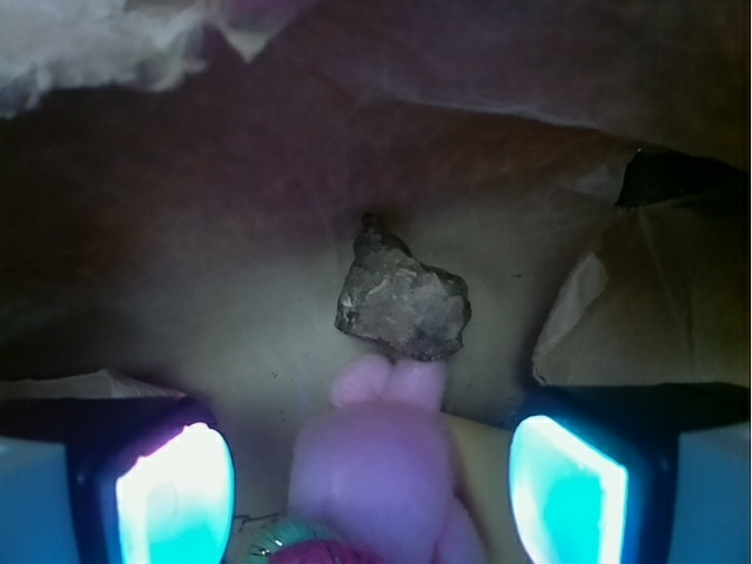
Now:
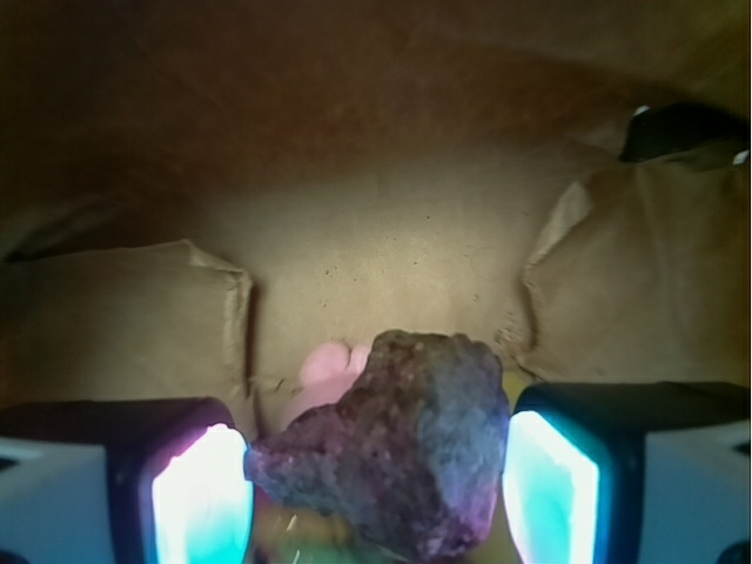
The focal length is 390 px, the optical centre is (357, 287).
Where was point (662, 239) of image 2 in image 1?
[675, 294]
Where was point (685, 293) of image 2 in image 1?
[708, 354]
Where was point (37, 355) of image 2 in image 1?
out of view
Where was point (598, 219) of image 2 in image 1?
[601, 278]
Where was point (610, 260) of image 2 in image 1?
[620, 325]
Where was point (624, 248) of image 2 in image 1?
[634, 309]
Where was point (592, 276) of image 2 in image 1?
[603, 348]
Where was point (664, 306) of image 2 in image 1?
[686, 373]
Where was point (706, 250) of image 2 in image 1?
[727, 303]
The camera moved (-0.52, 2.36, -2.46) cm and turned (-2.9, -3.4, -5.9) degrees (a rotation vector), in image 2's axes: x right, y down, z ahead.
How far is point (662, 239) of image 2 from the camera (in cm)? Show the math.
Match in image 1: (675, 294)
Lens distortion: too large to triangulate
Depth by eye ≈ 12.8 cm
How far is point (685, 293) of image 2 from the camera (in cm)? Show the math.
Match in image 1: (708, 354)
Lens distortion: too large to triangulate
Depth by eye ≈ 12.4 cm
